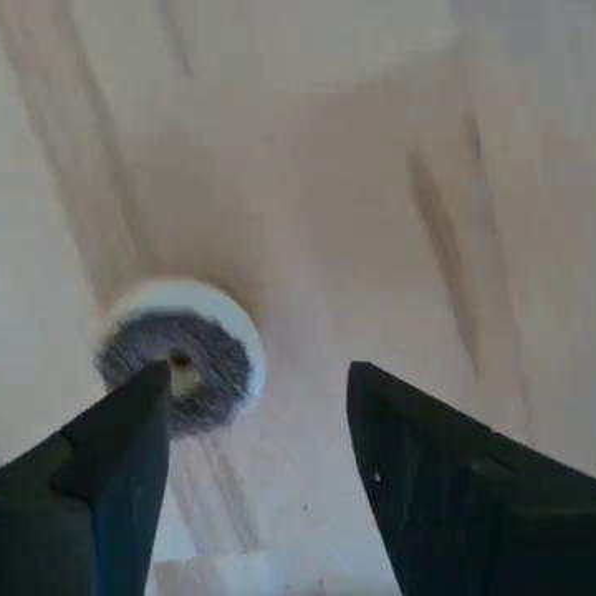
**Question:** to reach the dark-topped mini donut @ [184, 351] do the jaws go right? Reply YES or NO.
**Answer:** NO.

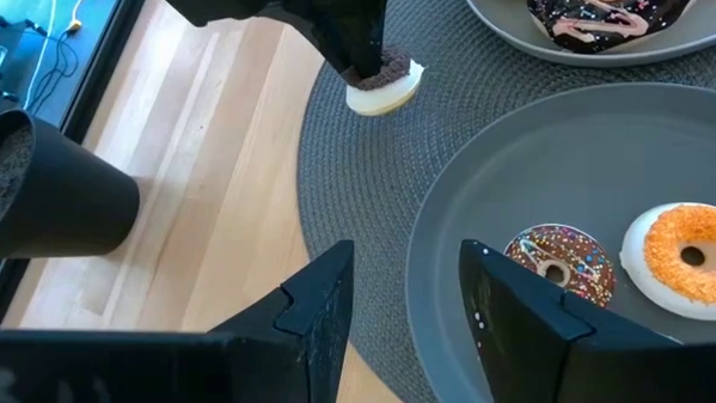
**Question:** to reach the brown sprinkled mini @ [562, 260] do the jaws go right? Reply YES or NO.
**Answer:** YES.

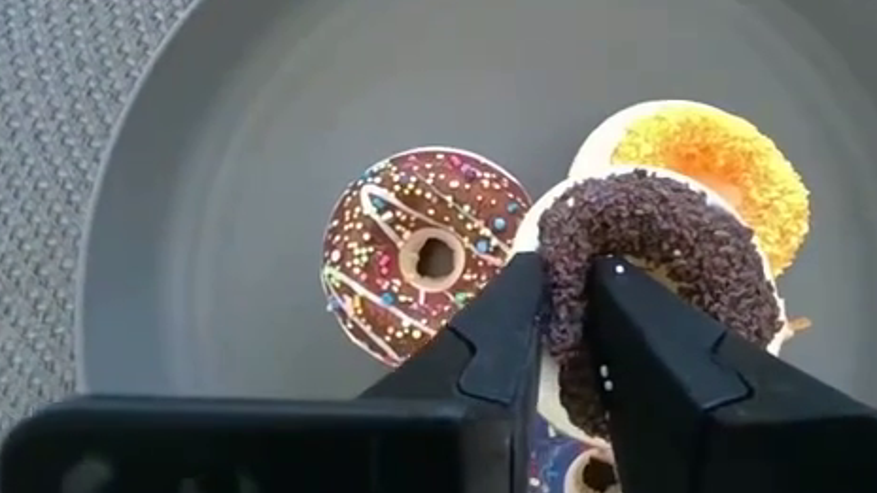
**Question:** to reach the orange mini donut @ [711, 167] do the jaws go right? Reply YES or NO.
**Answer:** YES.

